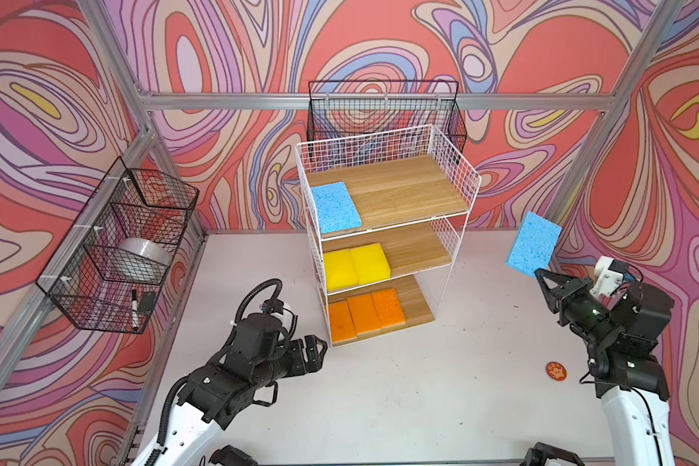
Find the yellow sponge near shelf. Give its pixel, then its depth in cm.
(340, 272), 77.9 cm
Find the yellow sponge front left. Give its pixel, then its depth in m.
(370, 261), 0.794 m
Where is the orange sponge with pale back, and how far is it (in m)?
(343, 330), 0.962 m
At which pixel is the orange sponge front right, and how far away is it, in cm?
(387, 304), 101.0 cm
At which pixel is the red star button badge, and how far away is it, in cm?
(553, 368), 92.4 cm
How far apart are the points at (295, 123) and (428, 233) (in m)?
0.474
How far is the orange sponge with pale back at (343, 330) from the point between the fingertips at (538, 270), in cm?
49.3
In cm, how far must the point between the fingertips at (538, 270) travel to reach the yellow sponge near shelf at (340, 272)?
40.3
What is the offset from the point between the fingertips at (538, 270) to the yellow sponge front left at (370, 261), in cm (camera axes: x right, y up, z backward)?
-33.5, 1.9, -7.1
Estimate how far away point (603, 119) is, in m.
0.964
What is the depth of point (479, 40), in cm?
85.5
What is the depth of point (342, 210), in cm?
67.0
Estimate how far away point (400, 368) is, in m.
0.924
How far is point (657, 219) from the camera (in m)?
0.810
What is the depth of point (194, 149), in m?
1.034
